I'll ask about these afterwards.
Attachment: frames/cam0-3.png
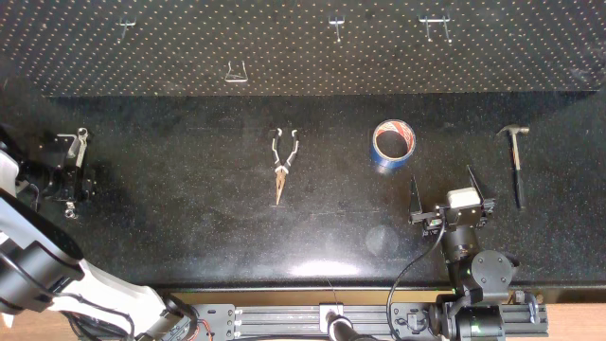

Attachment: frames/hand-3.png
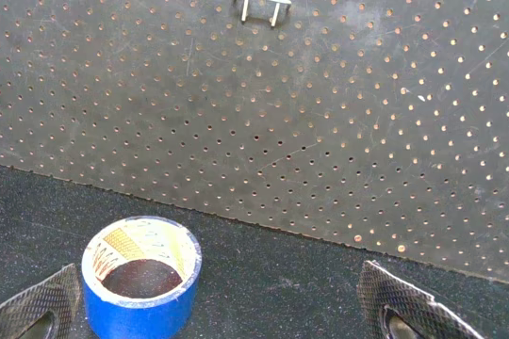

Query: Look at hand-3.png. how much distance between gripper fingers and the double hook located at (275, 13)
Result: 26 cm
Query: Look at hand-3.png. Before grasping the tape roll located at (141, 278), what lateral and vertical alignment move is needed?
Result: 7 cm to the left, then 14 cm down
